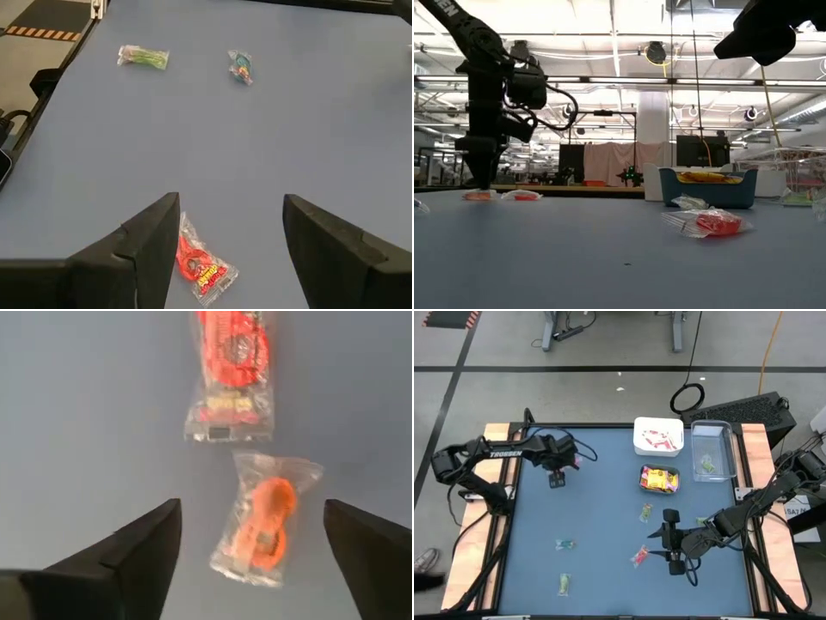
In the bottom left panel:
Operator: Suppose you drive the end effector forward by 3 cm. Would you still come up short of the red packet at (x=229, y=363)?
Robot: no
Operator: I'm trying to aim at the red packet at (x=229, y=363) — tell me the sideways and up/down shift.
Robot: Adjust 1.0 cm to the left and 5.7 cm up.
